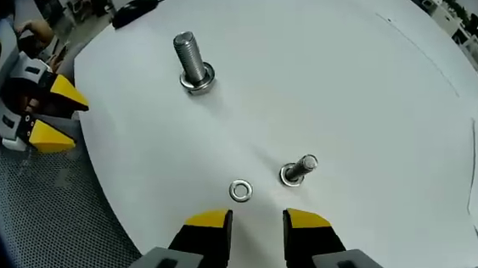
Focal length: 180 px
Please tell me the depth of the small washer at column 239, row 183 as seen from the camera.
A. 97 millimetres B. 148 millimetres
B
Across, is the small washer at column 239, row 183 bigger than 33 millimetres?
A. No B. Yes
A
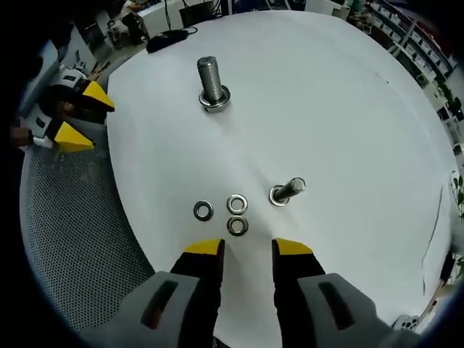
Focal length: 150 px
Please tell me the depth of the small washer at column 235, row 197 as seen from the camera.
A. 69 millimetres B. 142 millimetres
B
